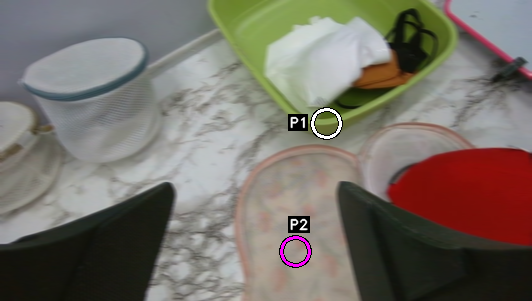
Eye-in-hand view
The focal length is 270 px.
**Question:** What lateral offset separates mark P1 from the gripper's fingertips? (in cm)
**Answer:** Right by 8.1 cm

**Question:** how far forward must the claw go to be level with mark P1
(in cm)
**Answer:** Approximately 16.6 cm

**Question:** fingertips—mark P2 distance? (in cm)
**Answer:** Approximately 24.2 cm

